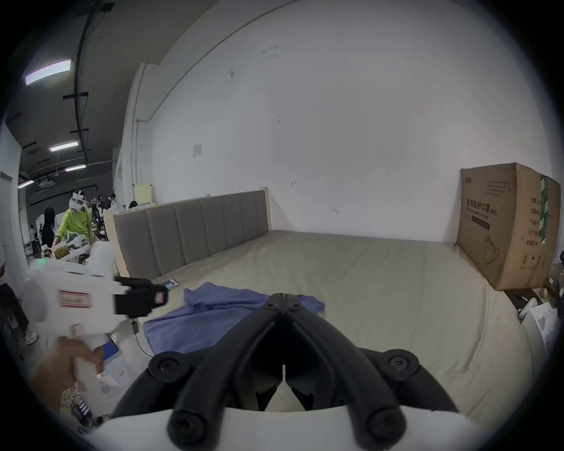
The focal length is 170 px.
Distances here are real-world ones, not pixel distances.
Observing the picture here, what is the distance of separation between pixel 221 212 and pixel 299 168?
0.680 m

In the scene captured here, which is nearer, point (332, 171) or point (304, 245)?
point (304, 245)

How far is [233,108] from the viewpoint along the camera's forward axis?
4.803 feet

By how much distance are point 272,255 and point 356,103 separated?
1.173 m

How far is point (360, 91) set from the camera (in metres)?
0.847

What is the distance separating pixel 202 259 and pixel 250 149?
1.093 meters

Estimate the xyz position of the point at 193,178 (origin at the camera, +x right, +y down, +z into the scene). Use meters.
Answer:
(-1.258, -0.677, 2.105)

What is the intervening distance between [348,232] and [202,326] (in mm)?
1084

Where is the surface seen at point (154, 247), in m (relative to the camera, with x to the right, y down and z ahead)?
(-0.630, 0.105, 0.667)

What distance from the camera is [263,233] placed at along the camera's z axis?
1423 millimetres

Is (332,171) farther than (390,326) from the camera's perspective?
Yes

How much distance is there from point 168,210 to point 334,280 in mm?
847

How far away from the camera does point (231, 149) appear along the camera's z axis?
1.598 metres

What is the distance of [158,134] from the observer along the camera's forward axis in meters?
2.728

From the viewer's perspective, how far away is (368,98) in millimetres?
836

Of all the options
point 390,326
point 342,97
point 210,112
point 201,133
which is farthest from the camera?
point 201,133

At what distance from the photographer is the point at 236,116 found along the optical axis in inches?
57.65

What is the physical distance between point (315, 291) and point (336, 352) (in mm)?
542

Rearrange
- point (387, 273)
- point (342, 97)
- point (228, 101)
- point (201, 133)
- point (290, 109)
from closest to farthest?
1. point (387, 273)
2. point (342, 97)
3. point (290, 109)
4. point (228, 101)
5. point (201, 133)

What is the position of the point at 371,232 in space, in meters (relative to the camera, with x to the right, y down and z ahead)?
(0.634, 0.051, 1.071)

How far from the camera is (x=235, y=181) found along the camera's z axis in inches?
65.12

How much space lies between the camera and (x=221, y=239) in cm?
104.1

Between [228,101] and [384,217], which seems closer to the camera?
[384,217]
